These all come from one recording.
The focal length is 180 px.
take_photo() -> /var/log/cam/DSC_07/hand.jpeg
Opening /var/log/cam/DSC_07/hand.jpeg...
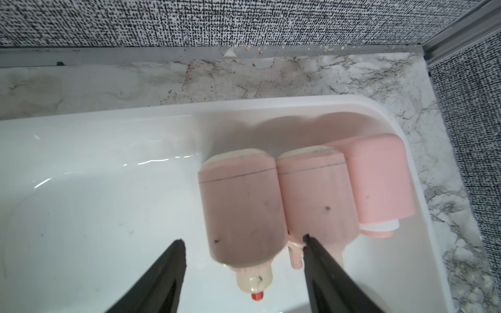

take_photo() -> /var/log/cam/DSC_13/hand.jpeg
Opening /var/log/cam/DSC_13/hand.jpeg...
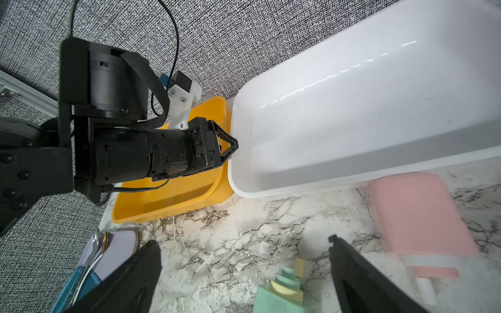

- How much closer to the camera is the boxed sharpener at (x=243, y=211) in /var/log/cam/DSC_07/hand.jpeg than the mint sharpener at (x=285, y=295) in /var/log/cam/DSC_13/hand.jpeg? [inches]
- 3.0 inches
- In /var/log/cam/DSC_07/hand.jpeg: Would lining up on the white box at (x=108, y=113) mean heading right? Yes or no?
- no
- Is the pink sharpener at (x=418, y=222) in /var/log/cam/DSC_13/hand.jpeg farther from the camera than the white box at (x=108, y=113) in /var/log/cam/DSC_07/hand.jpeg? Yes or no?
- yes
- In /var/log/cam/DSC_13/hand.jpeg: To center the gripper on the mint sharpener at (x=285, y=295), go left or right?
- right
